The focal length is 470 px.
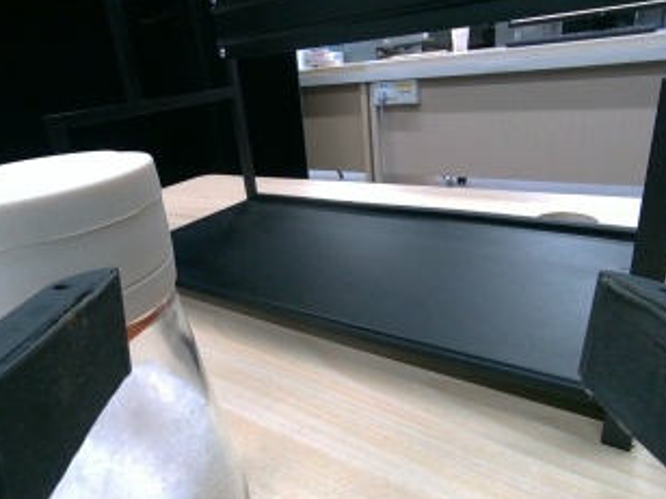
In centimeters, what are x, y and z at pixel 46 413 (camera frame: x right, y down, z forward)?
(-3.1, 1.8, 5.0)

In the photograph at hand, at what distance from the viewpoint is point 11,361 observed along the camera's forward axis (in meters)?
0.044

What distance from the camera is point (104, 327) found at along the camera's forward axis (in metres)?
0.062

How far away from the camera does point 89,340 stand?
0.192 feet

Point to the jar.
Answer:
[154,435]

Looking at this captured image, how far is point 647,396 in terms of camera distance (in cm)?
6.1

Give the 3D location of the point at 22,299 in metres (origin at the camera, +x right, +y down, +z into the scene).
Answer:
(-0.042, 0.007, 0.061)

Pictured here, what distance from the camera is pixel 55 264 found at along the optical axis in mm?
61

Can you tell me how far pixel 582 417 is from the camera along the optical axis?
0.564 ft

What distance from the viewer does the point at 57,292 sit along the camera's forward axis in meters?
0.057

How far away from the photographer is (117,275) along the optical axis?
6.4cm
